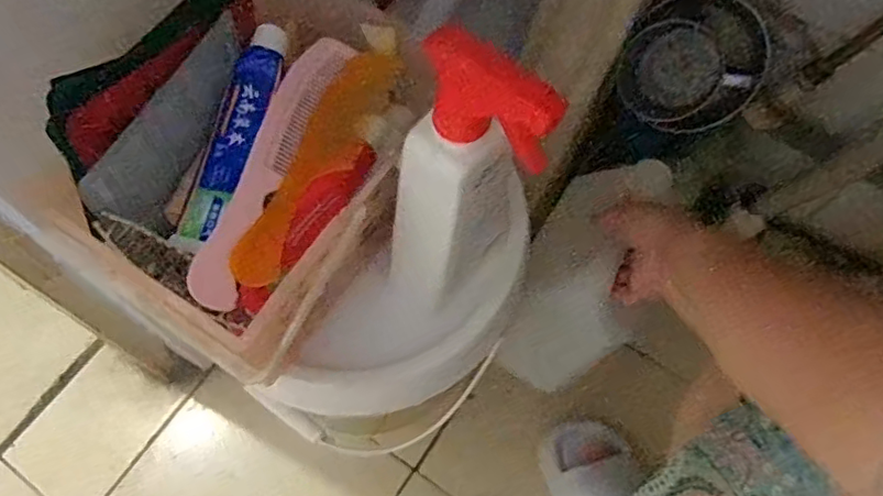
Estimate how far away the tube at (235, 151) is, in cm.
42.2
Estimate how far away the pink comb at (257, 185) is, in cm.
41.4
